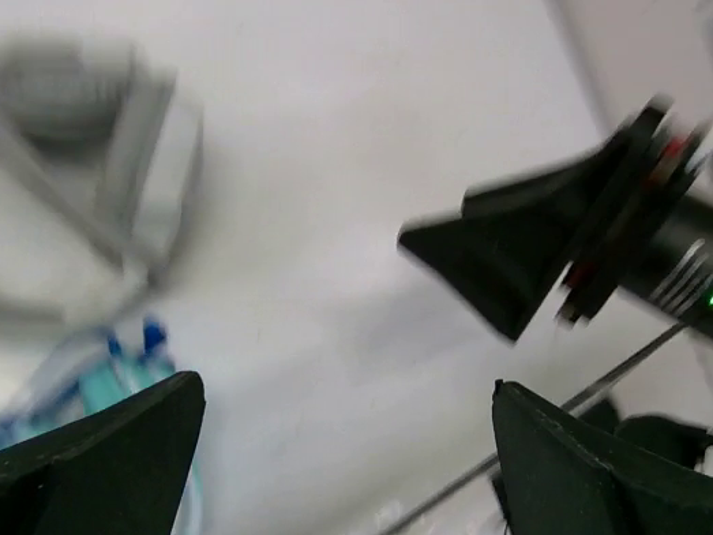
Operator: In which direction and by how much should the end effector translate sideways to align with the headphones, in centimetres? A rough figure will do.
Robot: left: 18 cm
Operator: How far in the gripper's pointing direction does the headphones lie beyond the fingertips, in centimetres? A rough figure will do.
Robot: 20 cm
